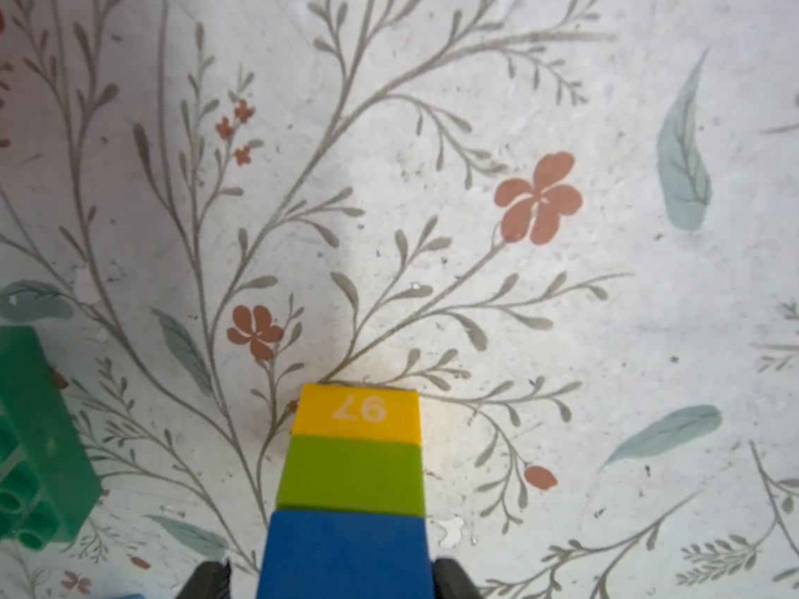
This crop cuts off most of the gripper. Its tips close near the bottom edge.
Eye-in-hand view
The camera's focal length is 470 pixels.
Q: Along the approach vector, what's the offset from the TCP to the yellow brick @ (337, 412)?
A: Counting only the direction the gripper points, the yellow brick @ (337, 412) is ahead of the jaw tips by 30 mm.
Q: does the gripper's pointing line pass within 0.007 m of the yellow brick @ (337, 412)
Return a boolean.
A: False
